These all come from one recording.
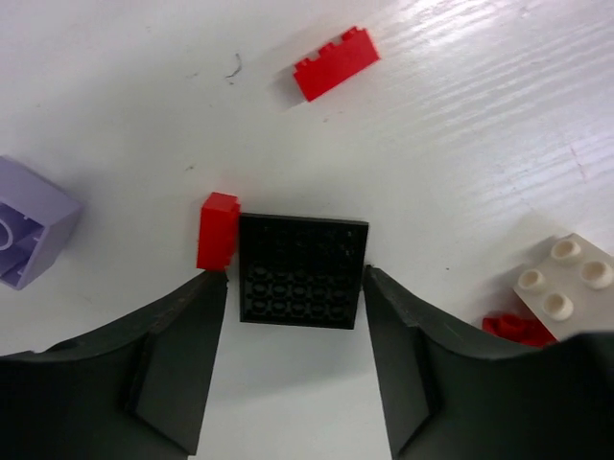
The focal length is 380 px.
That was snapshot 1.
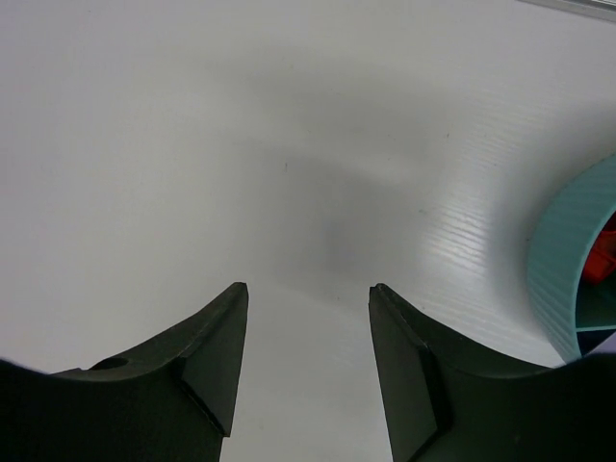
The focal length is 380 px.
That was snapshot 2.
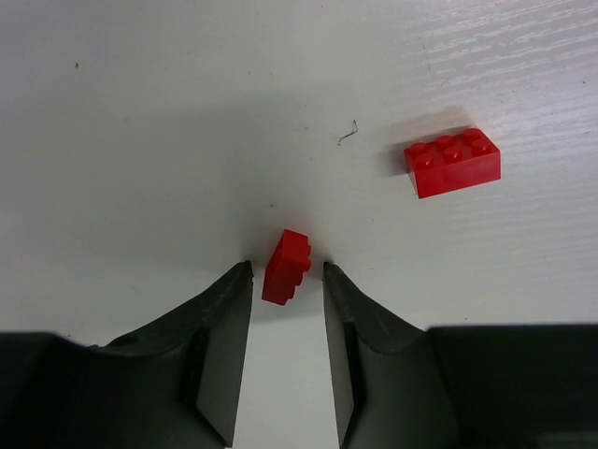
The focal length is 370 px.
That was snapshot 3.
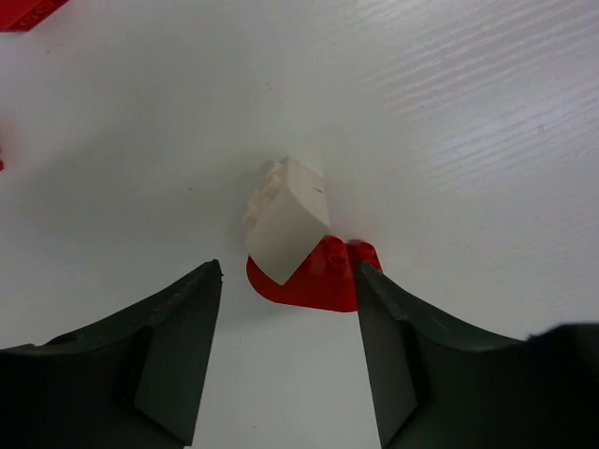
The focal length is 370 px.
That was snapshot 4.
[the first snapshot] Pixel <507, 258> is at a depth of 14.5 cm.
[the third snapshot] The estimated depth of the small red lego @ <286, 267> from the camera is 13.1 cm.
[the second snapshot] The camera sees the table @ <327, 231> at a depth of 27.5 cm.
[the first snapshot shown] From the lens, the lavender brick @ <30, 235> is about 12.4 cm away.
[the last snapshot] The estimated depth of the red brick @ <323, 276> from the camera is 15.9 cm.
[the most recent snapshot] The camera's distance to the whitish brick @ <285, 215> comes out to 13.6 cm.
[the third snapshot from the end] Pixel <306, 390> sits 29.6 cm from the camera.
